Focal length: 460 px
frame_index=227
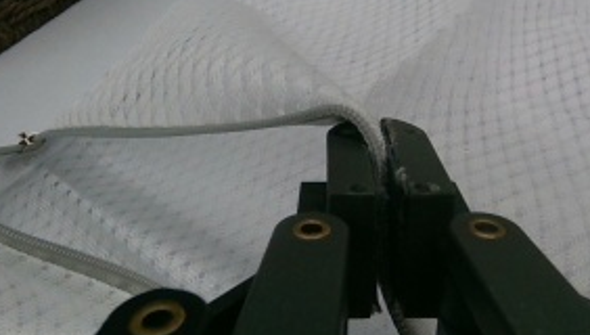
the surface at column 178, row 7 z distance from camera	25.1cm
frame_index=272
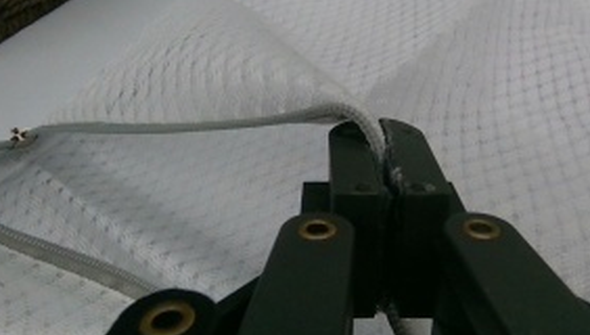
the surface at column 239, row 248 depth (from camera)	15.0cm
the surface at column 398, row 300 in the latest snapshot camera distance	8.4cm
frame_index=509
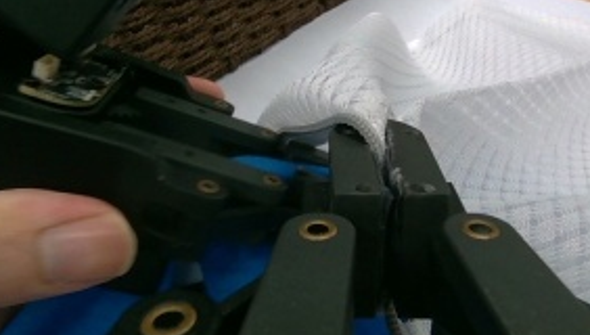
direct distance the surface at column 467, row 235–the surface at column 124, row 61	10.5cm
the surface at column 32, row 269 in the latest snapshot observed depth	8.4cm
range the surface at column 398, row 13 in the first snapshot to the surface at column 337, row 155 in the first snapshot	14.9cm
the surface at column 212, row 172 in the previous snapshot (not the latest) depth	17.4cm
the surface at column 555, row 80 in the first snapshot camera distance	17.5cm
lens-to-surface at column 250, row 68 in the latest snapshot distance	32.1cm
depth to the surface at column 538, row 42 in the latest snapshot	29.6cm
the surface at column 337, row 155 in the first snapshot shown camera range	9.4cm
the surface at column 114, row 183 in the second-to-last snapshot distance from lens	17.7cm
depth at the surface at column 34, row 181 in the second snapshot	18.2cm
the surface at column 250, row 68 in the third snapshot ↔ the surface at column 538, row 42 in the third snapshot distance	20.3cm
